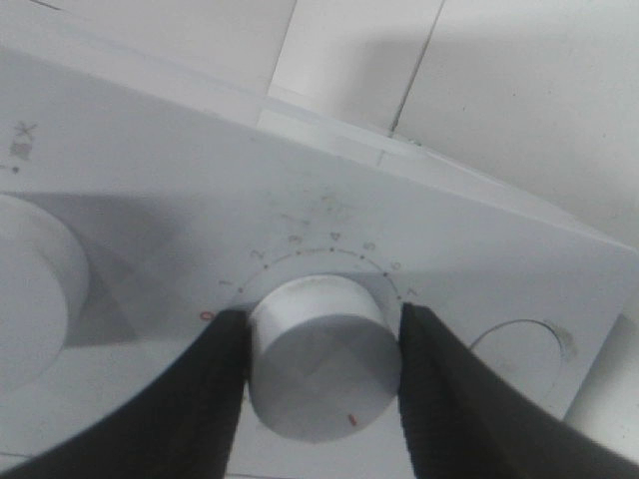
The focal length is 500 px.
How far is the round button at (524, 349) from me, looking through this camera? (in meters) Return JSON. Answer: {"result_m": 0.147}
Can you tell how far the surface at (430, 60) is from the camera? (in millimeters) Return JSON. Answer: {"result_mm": 387}
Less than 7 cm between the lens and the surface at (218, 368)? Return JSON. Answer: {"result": false}
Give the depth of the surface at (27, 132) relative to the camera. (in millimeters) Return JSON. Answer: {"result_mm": 96}
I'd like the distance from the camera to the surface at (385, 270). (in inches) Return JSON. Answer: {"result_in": 4.9}
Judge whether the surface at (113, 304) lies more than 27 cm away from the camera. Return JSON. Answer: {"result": false}
